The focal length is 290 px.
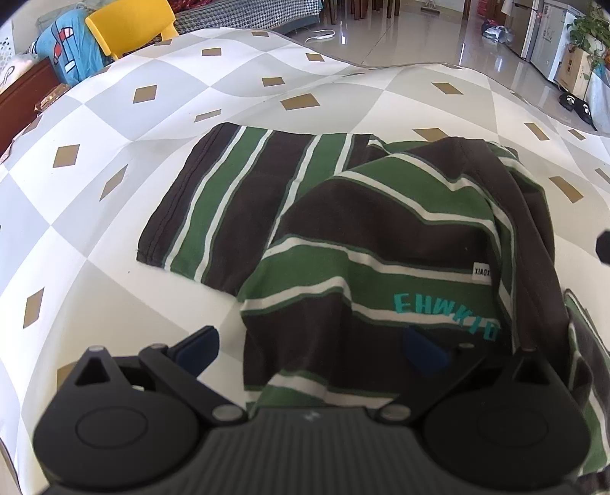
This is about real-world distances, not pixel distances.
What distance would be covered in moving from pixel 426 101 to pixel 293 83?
0.289 metres

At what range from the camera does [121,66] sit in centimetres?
39.2

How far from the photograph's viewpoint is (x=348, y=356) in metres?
0.134

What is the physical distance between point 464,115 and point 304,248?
33.7 cm

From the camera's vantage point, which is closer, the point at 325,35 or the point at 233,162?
the point at 233,162

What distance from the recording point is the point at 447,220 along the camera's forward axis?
157mm

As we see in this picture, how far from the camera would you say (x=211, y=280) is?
18.1 cm

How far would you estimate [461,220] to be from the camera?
0.154 metres

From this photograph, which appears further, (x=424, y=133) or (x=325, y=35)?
(x=325, y=35)

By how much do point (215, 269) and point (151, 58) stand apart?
58.1 cm

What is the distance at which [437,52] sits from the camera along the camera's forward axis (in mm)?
1324

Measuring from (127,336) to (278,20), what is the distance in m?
1.627

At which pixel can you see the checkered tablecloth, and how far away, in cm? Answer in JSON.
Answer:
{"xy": [114, 152], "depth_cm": 34.8}

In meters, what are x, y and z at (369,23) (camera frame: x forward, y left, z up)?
(1.680, -0.482, 1.978)

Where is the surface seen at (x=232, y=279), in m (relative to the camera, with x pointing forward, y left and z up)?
(0.179, 0.051, -0.011)

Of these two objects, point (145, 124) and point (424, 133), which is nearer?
point (424, 133)

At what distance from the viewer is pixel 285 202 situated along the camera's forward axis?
20.9 cm

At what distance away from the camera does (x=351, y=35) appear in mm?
1399
